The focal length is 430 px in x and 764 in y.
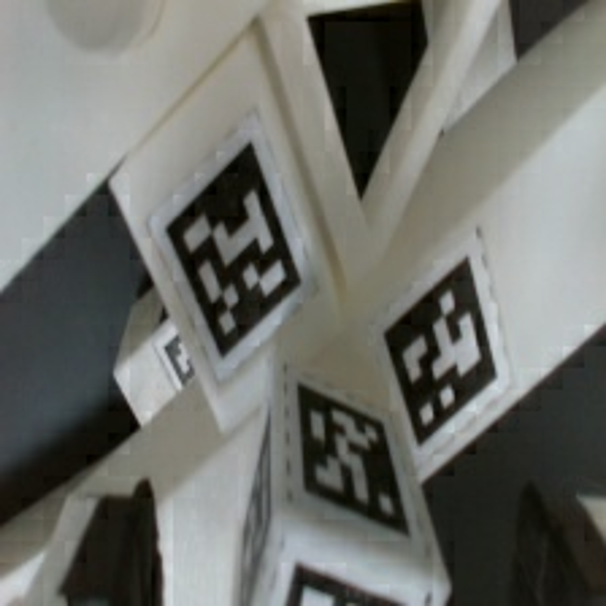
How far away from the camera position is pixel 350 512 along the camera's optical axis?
0.074 meters

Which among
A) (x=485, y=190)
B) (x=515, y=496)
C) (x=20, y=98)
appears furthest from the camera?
(x=515, y=496)

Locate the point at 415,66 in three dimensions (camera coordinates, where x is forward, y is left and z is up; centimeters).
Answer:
(17.8, -4.5, 5.4)

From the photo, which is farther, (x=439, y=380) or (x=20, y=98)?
(x=439, y=380)

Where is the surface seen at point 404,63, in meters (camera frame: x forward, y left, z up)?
(0.177, -0.040, 0.055)

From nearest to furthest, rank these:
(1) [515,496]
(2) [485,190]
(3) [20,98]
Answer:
(3) [20,98], (2) [485,190], (1) [515,496]

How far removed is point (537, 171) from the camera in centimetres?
9.3

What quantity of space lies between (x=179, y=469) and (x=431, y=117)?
74 mm

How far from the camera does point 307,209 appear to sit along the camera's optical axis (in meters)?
0.089

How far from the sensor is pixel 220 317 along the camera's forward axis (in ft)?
0.299

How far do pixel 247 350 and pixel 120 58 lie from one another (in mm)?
40

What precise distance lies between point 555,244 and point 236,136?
72 millimetres

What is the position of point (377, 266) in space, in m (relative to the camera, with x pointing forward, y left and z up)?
(0.100, -0.016, 0.004)

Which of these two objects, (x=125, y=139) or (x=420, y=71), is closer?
(x=125, y=139)

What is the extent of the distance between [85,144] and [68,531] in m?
0.038

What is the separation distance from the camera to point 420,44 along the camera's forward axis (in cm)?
17.5

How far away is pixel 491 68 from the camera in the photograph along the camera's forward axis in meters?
0.155

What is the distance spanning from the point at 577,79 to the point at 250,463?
3.51 inches

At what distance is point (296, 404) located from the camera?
3.39 inches

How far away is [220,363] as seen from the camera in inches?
3.68

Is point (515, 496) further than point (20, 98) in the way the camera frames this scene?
Yes

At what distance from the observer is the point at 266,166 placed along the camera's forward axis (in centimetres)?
8.4

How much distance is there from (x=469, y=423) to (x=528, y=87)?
50 mm
